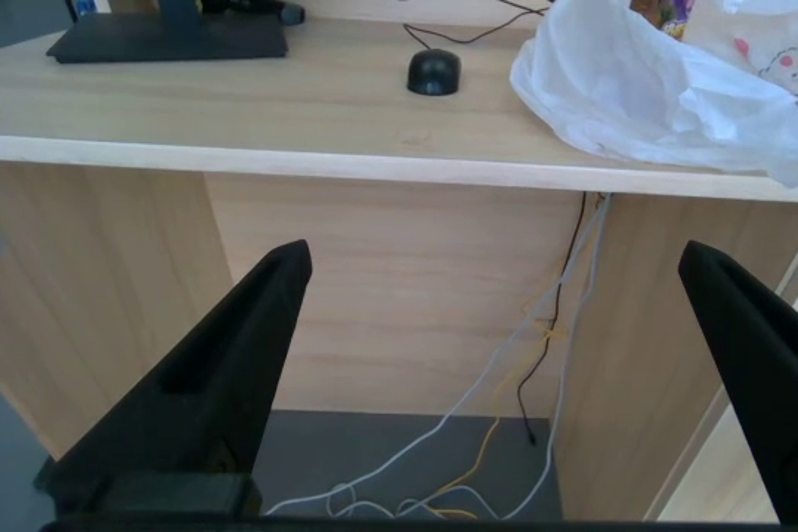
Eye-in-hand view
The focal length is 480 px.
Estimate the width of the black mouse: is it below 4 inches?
Yes
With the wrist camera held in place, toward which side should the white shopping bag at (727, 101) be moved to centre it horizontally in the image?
Left
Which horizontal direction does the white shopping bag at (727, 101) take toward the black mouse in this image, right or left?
Left
